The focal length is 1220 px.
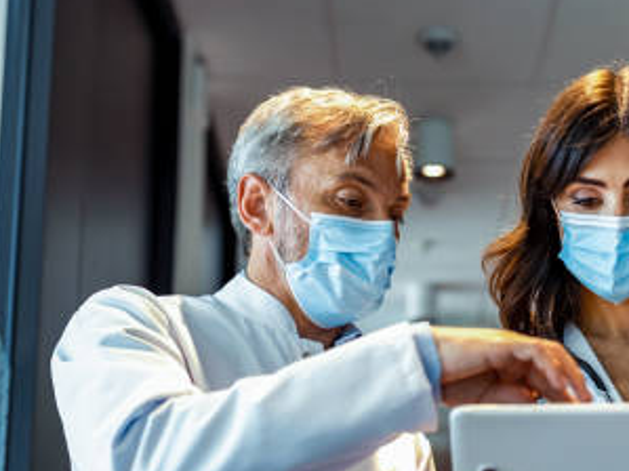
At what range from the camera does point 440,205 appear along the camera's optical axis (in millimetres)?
6803

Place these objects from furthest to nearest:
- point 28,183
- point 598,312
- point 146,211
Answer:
point 146,211 > point 28,183 > point 598,312

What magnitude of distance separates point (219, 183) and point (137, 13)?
2378 mm

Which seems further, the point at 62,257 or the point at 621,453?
the point at 62,257

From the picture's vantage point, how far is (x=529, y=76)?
4805mm

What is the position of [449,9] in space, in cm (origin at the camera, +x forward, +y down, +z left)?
(419, -78, -46)

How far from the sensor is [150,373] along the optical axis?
1.25 meters

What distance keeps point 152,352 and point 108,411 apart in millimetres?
119

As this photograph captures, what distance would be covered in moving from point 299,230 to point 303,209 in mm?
28

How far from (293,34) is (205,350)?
3.10 meters

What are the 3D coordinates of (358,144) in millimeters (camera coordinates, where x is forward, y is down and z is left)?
(1600, -119, -58)

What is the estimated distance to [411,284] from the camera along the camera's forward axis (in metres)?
8.93

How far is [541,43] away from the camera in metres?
4.44

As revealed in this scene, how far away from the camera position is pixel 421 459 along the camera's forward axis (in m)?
1.65

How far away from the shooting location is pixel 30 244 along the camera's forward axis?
238 cm

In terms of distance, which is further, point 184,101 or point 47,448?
point 184,101

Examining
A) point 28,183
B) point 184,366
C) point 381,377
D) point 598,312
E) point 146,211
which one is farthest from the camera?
point 146,211

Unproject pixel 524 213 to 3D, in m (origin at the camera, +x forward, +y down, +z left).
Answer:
(1.71, -0.03, -0.30)

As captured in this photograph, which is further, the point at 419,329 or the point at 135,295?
the point at 135,295

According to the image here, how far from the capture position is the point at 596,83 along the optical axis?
1662 millimetres

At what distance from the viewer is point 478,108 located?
17.2 ft

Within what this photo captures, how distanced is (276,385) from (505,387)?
0.23 metres

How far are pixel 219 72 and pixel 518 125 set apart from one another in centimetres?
142
